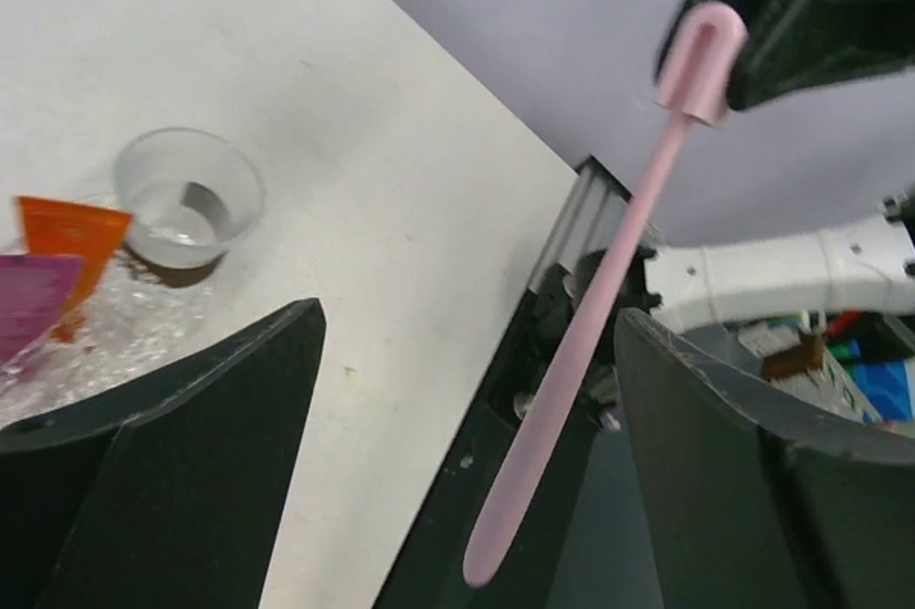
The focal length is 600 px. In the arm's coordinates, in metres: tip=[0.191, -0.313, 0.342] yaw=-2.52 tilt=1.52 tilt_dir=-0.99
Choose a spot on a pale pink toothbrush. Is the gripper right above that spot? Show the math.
Pale pink toothbrush: pixel (711, 35)
Going straight down, the gripper lands at: (179, 524)
Offset right in the image ~ 0.027 m
Offset up in the image ~ 0.058 m
Image right, in the arm's axes = (cos(yaw), sin(yaw)) = (cos(-2.52), sin(-2.52)) = (-0.813, -0.582)
Image up, in the arm's axes = (-sin(yaw), cos(yaw)) = (0.582, -0.813)
Move = offset right * image right + offset up * image up = 0.027 * (-0.813, -0.582) + 0.058 * (0.582, -0.813) = (0.012, -0.063) m
New position = tip + move = (0.191, -0.313) + (0.012, -0.063) = (0.203, -0.376) m
Length of the move = sqrt(0.012**2 + (-0.063)**2) = 0.064 m
Lined up (within 0.02 m)? 0.064 >= 0.02, so no
